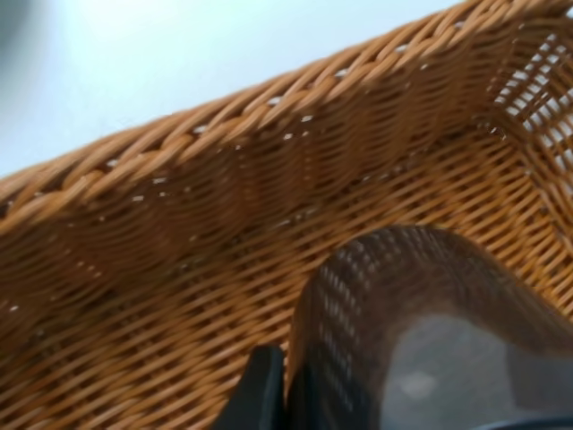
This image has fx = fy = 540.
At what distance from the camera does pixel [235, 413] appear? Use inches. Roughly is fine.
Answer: Pixel [235, 413] lies at roughly 3 in from the camera.
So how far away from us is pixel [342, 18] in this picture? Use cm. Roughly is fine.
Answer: Pixel [342, 18] appears at a camera distance of 25 cm.
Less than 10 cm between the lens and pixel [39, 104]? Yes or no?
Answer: No
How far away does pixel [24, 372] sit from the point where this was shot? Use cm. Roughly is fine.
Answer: The distance between the lens and pixel [24, 372] is 20 cm.
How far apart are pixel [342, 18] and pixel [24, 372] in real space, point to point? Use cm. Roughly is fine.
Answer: Pixel [24, 372] lies at a distance from pixel [342, 18] of about 20 cm.
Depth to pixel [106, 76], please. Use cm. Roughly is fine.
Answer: From the lens, pixel [106, 76] is about 22 cm away.
